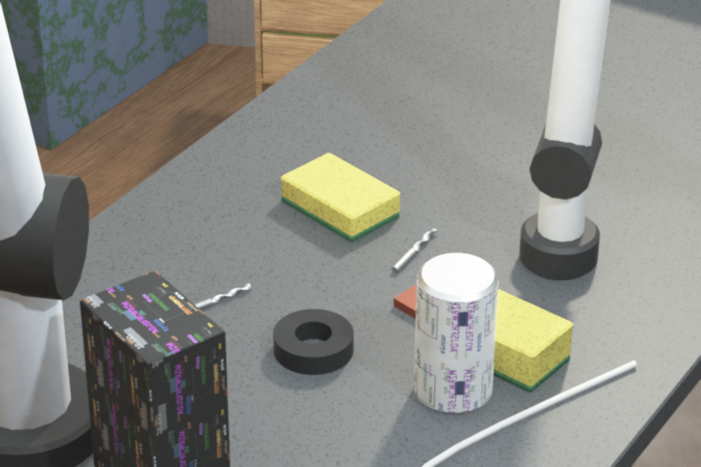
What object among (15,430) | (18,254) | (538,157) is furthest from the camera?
(538,157)

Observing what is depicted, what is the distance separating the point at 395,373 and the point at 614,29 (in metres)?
0.67

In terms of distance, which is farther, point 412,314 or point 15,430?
point 412,314

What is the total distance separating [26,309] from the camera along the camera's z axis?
1.53 metres

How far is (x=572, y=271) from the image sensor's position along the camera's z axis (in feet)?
5.94

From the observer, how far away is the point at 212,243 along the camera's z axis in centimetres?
186.7

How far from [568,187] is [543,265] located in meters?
0.09

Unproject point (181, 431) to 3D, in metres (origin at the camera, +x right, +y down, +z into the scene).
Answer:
(-0.127, 0.149, 1.502)

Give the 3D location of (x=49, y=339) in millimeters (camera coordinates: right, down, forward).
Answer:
(-234, 82, 1555)

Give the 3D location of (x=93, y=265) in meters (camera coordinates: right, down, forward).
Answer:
(-0.235, 0.029, 1.837)

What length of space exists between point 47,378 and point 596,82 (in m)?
0.54

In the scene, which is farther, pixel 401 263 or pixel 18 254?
pixel 401 263

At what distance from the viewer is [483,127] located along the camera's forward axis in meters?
2.04

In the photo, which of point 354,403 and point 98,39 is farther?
point 98,39

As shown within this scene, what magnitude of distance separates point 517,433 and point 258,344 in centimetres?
24.7

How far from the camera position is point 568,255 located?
5.910ft

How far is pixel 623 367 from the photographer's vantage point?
1.71 m

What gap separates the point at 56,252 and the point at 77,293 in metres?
0.32

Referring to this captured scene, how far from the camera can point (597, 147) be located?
1783 millimetres

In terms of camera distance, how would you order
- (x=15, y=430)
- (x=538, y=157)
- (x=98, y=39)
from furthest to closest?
(x=98, y=39), (x=538, y=157), (x=15, y=430)

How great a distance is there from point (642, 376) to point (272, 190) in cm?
43.4

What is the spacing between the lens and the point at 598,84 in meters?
1.73

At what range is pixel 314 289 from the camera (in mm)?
1807
